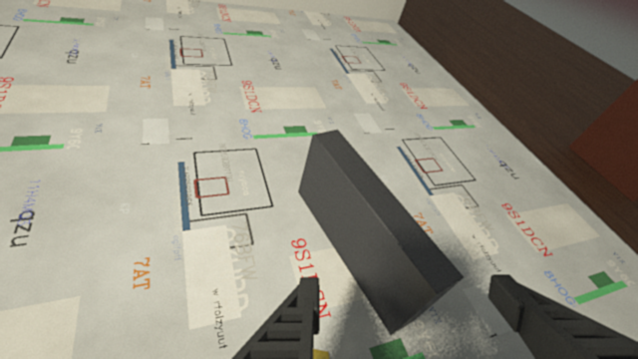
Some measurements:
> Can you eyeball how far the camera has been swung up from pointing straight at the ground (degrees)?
Approx. 45°.
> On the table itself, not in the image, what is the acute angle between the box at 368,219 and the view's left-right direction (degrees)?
Approx. 59°.
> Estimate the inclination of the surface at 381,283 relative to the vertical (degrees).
Approx. 0°.
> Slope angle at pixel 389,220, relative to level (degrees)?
Approx. 1°.
